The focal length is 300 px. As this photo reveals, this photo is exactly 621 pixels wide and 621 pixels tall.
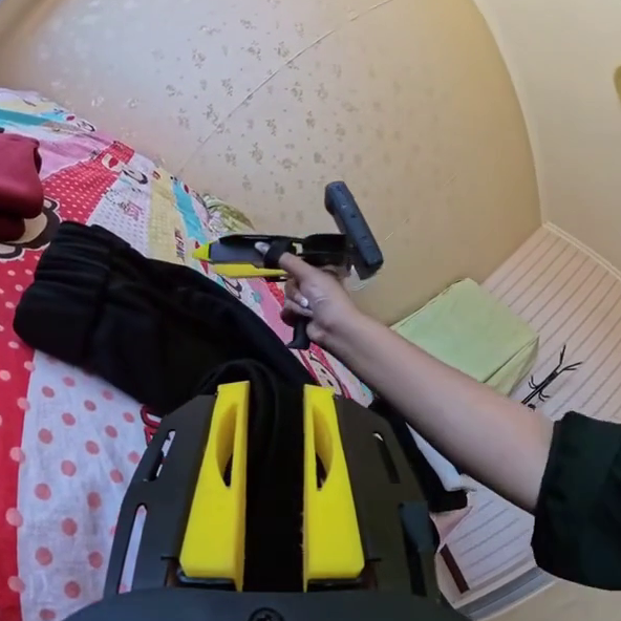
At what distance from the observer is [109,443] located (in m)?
0.145

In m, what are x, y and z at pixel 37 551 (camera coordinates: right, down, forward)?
(-0.132, 0.103, 0.067)

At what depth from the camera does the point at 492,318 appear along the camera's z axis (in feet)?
7.526

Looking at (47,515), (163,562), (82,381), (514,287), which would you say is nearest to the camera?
(163,562)

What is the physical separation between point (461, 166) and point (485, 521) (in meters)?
2.919

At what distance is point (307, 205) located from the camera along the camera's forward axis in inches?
72.25

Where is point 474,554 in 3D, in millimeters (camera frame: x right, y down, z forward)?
(1568, 2017, 1793)

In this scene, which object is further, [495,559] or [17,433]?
[495,559]

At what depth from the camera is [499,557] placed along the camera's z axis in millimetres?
1659

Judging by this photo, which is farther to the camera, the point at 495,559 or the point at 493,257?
the point at 493,257

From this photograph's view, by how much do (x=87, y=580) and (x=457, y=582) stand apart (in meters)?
3.109

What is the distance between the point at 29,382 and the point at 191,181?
5.432ft

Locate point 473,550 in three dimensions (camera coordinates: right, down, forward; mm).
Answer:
(1560, 1990, 1824)

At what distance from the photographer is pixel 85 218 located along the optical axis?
1.237 ft

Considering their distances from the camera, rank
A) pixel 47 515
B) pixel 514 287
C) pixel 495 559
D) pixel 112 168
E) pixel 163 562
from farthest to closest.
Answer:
pixel 514 287, pixel 495 559, pixel 112 168, pixel 47 515, pixel 163 562

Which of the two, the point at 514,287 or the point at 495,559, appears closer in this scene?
the point at 495,559

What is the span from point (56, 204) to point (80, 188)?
0.460 feet

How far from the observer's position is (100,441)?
0.140 m

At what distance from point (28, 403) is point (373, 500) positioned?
19.0 centimetres

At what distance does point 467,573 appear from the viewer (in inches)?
67.55

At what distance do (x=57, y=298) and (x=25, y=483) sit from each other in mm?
123

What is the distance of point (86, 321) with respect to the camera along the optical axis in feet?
0.555

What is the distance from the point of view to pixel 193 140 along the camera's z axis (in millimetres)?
1414
